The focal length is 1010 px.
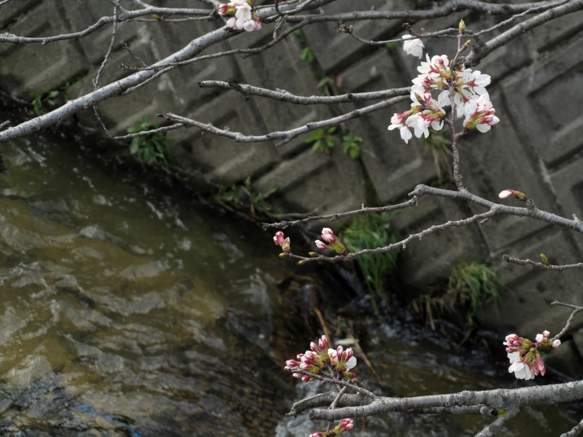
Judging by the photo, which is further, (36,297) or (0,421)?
(36,297)

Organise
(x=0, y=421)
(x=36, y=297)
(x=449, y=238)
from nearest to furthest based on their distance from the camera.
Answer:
(x=0, y=421)
(x=36, y=297)
(x=449, y=238)

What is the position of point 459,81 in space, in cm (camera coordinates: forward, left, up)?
(362, -60, 49)

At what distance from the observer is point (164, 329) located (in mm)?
6242

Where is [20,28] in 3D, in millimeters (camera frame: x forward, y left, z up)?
(8094, 2179, 1525)

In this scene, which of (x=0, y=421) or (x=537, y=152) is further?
(x=537, y=152)

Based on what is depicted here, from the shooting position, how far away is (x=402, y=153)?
7.21 metres

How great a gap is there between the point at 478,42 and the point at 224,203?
4.19 metres

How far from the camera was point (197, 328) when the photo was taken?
6.37 metres

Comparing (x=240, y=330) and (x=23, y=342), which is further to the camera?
(x=240, y=330)

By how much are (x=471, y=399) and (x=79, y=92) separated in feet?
19.3

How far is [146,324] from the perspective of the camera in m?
6.23

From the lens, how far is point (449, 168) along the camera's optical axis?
23.1 ft

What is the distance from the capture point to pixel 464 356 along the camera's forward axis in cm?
727

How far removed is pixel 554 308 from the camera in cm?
694

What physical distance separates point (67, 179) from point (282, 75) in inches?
74.4

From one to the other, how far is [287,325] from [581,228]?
151 inches

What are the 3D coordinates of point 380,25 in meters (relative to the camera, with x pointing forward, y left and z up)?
(6.79, -0.60, 1.30)

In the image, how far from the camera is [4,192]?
23.7 ft

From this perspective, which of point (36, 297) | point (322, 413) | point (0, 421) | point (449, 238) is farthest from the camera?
point (449, 238)

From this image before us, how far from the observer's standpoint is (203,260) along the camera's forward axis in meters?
7.47

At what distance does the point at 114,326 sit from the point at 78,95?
2673 mm

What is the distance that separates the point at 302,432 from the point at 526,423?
1457 millimetres
